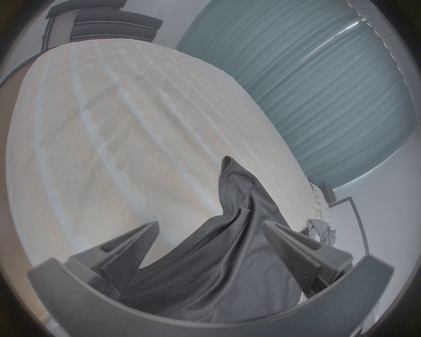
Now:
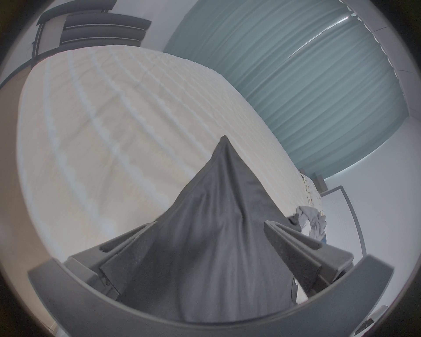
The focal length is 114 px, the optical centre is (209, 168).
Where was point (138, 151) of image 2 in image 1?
[128, 152]
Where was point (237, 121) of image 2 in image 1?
[249, 124]
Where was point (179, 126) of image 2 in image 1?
[183, 125]
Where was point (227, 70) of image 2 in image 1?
[238, 73]
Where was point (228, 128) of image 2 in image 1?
[239, 131]
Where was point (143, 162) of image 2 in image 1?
[134, 167]
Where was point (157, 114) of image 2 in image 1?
[158, 109]
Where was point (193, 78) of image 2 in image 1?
[203, 76]
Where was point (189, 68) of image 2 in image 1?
[199, 66]
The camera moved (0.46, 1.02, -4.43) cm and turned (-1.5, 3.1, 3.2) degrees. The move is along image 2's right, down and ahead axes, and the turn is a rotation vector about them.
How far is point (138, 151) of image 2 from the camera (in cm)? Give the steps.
Match in image 1: (128, 152)
Lens distortion: too large to triangulate
Depth ≈ 16.2 cm
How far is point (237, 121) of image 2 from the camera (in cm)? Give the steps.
Match in image 1: (249, 124)
Lens distortion: small
With the camera's turn undone = (249, 124) rotated by (1.5, -3.1, -3.2) degrees = (240, 119)
Parallax in x = 240 − 237 = 3 px, too small to triangulate
Depth ≈ 50.5 cm
